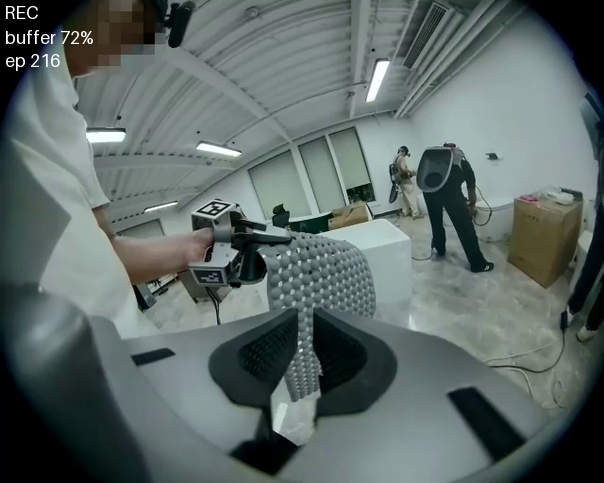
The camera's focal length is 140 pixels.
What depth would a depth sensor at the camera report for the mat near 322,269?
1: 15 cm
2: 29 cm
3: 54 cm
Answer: 2
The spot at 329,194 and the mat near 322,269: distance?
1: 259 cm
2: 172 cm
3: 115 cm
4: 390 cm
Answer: 4
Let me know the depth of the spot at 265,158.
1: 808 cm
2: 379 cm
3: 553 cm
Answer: 2
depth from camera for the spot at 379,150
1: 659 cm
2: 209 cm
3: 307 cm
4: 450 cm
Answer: 3
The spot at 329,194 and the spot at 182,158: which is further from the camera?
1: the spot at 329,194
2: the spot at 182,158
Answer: 1
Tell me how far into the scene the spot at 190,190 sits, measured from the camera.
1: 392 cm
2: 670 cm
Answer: 1
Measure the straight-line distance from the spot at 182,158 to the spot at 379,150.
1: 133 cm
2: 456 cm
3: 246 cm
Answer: 2
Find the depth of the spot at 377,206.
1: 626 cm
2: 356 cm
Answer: 2
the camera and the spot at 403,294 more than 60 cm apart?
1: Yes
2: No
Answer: 1
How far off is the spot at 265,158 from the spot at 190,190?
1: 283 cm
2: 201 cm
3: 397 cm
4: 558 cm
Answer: 1
